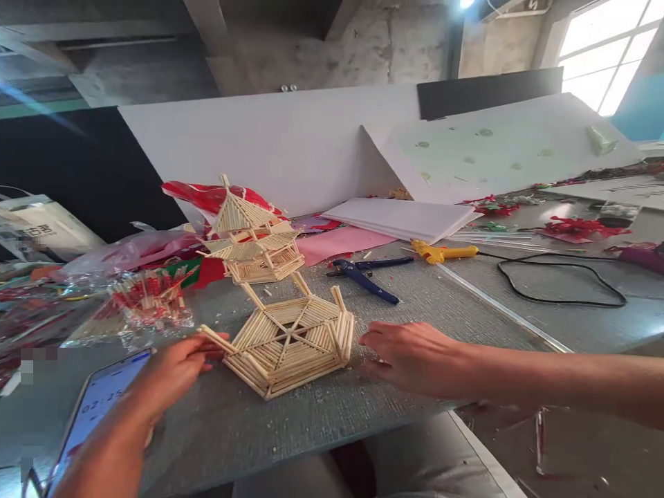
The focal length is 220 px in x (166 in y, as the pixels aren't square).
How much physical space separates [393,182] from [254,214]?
786 millimetres

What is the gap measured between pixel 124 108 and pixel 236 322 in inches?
96.69

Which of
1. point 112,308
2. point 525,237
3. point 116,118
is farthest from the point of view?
point 116,118

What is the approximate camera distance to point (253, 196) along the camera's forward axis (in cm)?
62.6

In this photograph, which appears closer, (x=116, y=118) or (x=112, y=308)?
(x=112, y=308)

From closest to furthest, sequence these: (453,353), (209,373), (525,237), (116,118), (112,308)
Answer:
(453,353) → (209,373) → (112,308) → (525,237) → (116,118)

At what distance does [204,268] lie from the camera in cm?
60.4

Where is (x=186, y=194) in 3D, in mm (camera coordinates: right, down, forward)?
(-408, -203, 609)

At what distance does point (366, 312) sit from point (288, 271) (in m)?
0.232

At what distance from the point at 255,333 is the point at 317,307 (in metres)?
0.107

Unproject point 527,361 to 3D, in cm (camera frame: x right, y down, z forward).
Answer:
(15.8, 12.0, 17.7)

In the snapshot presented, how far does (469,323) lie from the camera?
0.308 meters

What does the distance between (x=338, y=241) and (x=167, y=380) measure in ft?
1.633

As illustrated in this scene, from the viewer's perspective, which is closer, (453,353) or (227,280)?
(453,353)

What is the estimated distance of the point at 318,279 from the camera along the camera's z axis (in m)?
0.467

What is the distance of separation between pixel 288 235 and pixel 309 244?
170mm

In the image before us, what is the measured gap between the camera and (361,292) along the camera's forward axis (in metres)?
0.405

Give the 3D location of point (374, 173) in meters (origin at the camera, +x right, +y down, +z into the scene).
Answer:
(0.194, -0.463, 0.996)

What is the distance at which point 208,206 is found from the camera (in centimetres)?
60.7

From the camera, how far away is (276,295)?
440 mm

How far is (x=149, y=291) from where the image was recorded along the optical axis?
0.468m

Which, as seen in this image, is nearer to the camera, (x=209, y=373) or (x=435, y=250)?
(x=209, y=373)

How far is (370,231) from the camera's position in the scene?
0.672 m
